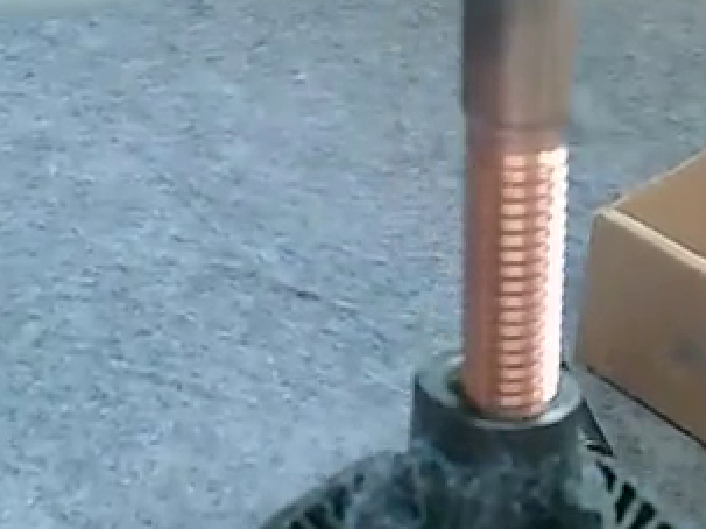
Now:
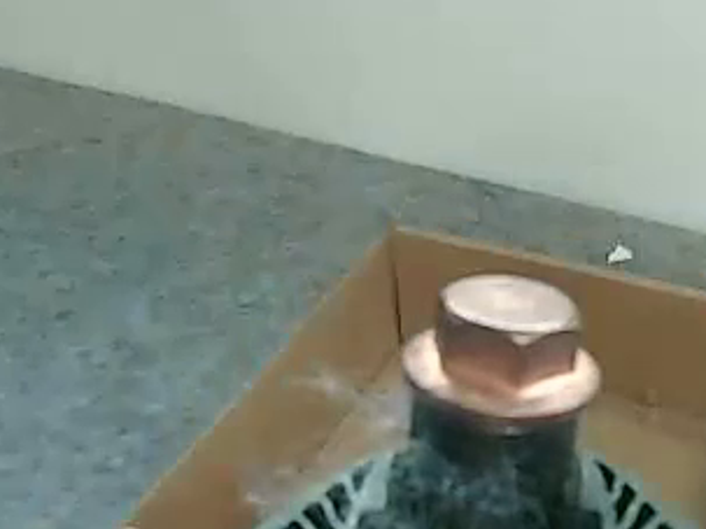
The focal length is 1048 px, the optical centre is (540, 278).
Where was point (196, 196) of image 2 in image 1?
[632, 29]
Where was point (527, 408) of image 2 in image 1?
moved
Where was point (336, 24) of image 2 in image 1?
out of view
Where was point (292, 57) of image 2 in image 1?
out of view
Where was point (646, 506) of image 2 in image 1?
on the gripper
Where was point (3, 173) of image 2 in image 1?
out of view
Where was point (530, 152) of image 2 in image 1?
out of view
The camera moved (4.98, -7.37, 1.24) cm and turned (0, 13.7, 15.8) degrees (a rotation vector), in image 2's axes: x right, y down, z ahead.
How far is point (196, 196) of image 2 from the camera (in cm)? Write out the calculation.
In image 1: (632, 29)
Lens distortion: small
With the camera's turn undone = (632, 29) rotated by (0, -13.7, -15.8) degrees = (310, 44)
Parallax in y = 44 − 196 = -152 px
Pixels from centre = 44 − 278 = -234 px
Depth = (focal length × move down − pixels from centre × move ahead) ÷ parallax = (1048 × (-7.37) − (-234) × 1.24) ÷ (-152) = (-7723.76 − (-290.16)) ÷ (-152) = -7433.6 ÷ (-152) = 48.9 cm
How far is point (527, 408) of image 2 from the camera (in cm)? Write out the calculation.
In image 1: it moved, so can't triangulate
Depth by eye ≈ 10.3 cm
